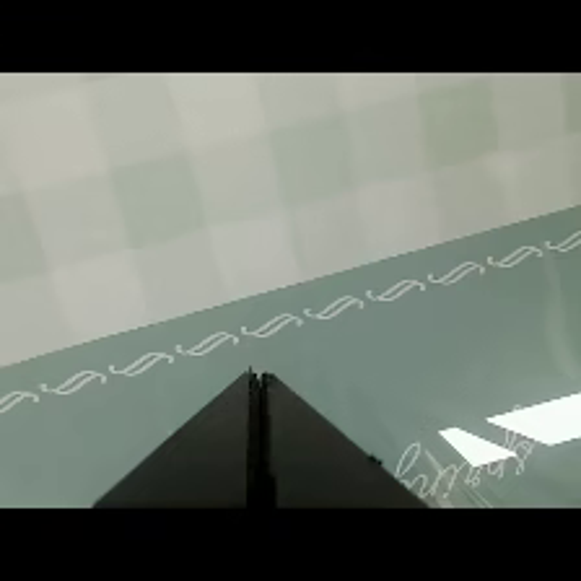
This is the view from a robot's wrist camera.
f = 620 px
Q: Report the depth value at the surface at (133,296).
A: around 310 mm
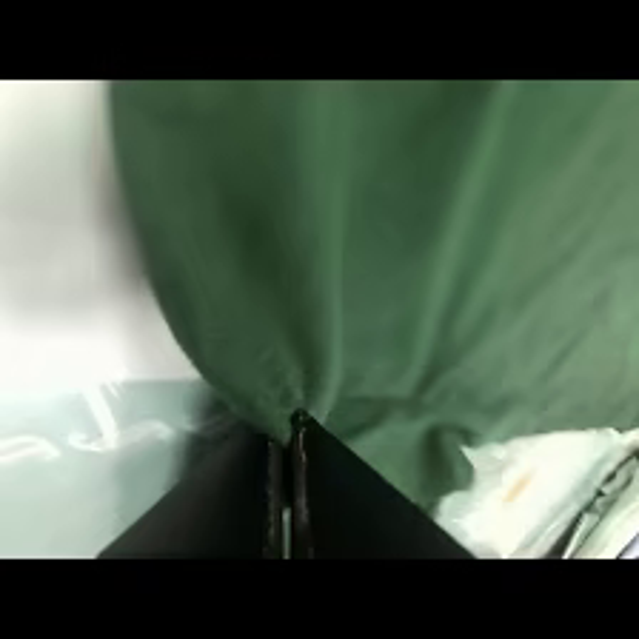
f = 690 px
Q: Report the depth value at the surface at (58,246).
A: around 143 mm
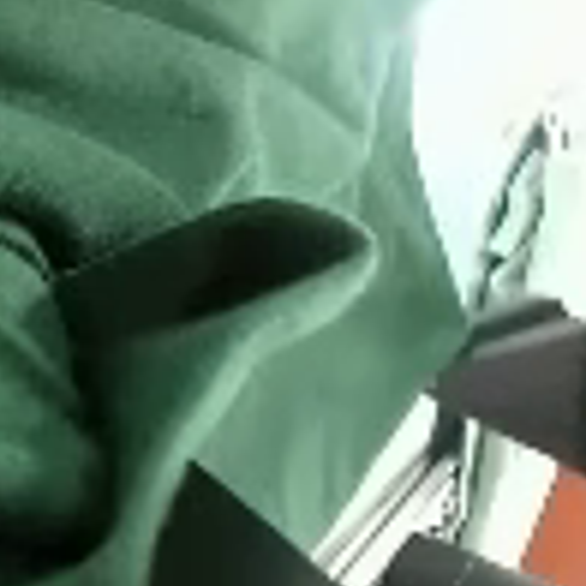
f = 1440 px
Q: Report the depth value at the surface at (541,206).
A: around 701 mm
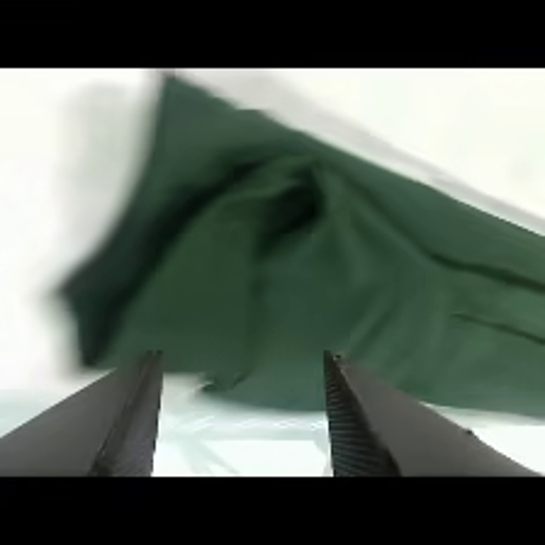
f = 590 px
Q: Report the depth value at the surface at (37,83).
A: around 259 mm
